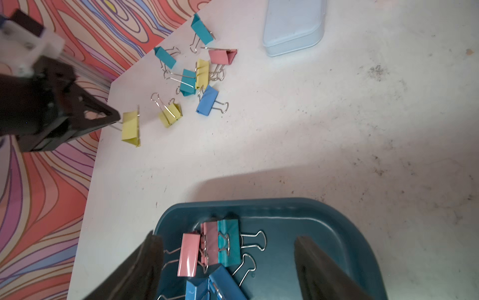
Q1. If the yellow clip at (202, 70) were perfectly sharp in this shot, would any blur on the blue clip at (228, 227) come from it being behind the focus or in front of the focus? Return JSON.
A1. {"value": "in front of the focus"}

Q2. Is it false that the yellow clip at (202, 70) is closer to the camera than the blue clip at (228, 227)? Return JSON.
A2. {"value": "yes"}

